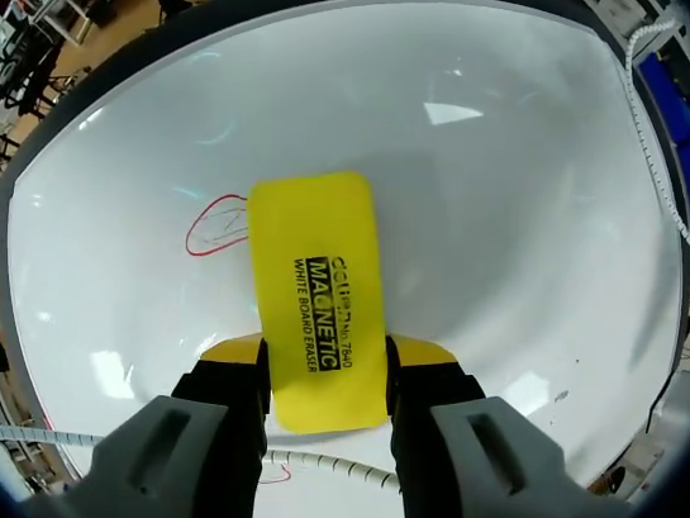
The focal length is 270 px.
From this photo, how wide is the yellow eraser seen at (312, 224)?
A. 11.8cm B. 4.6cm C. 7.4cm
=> B.
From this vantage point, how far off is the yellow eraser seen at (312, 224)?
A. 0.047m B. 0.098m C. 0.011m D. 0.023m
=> B.
